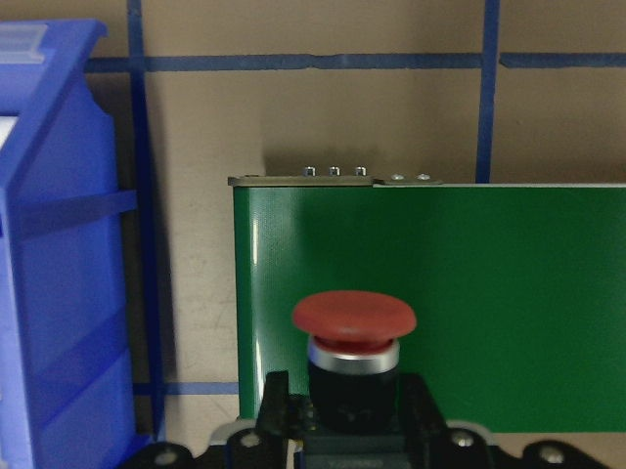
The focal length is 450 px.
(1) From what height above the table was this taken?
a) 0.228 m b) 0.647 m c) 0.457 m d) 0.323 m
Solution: d
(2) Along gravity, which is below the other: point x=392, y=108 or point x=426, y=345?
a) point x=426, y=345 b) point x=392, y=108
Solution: b
